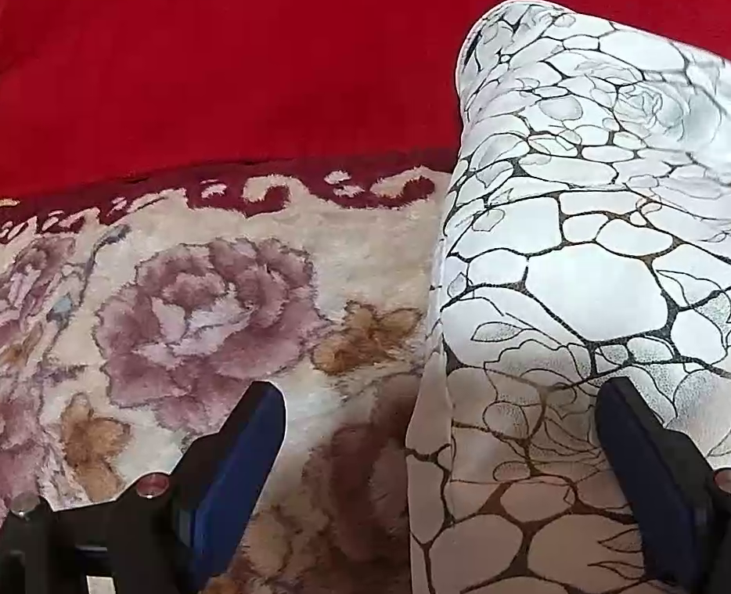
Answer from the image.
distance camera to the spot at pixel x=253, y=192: 33 centimeters
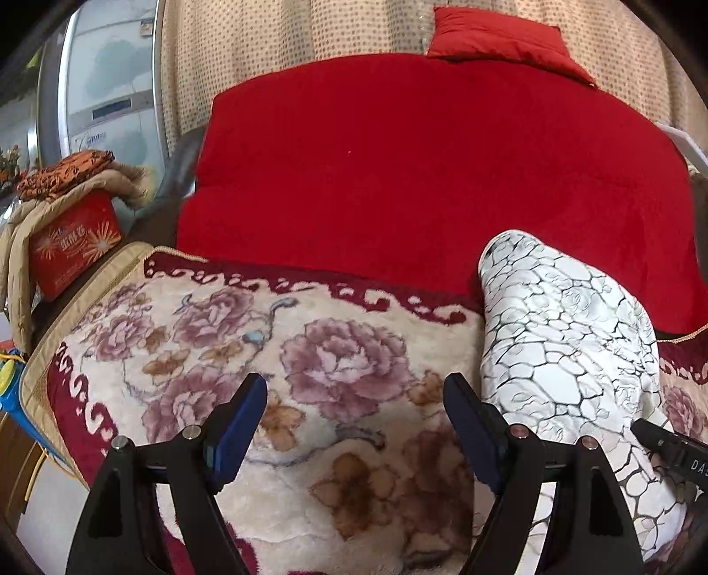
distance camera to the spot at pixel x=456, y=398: 10 centimeters
